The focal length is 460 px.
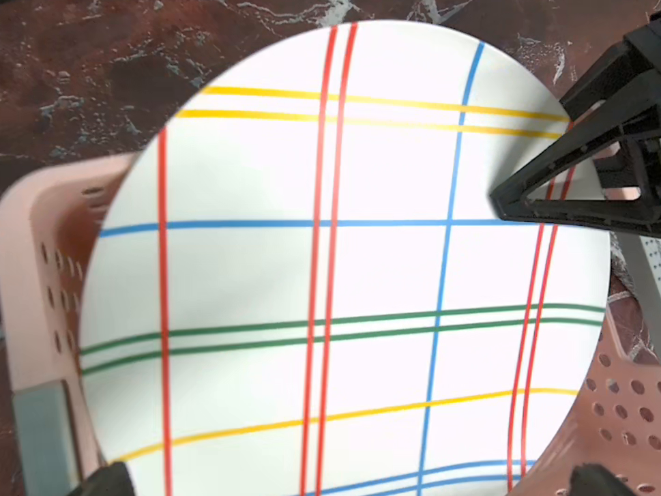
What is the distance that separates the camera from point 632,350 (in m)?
0.29

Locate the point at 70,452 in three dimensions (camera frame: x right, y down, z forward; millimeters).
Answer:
(-81, 60, 151)

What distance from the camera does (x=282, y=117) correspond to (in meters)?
0.18

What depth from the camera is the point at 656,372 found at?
0.793 feet

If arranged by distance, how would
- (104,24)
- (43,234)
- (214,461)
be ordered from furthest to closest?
1. (104,24)
2. (214,461)
3. (43,234)

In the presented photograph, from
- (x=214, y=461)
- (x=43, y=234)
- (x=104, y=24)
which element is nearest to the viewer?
(x=43, y=234)

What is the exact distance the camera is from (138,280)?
0.589 feet

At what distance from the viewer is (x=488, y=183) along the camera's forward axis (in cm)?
21.3

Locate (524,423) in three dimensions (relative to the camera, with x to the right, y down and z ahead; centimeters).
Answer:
(10.7, 8.9, 25.2)

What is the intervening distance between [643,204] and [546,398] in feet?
0.38

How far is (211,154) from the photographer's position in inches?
6.97

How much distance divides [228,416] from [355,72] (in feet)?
0.48

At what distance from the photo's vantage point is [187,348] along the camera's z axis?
0.626 ft

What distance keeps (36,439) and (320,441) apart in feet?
0.38

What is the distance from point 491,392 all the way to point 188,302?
16.0cm

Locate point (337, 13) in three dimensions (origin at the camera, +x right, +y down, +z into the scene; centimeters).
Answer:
(0.5, -15.1, 30.7)

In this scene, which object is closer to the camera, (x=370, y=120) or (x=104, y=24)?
(x=370, y=120)

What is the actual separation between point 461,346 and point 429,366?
0.02 m

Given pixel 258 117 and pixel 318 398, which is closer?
pixel 258 117

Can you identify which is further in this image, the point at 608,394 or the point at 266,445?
the point at 608,394

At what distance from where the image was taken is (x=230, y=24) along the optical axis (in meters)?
0.28

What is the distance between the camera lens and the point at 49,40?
246 millimetres

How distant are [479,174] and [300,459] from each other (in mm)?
149
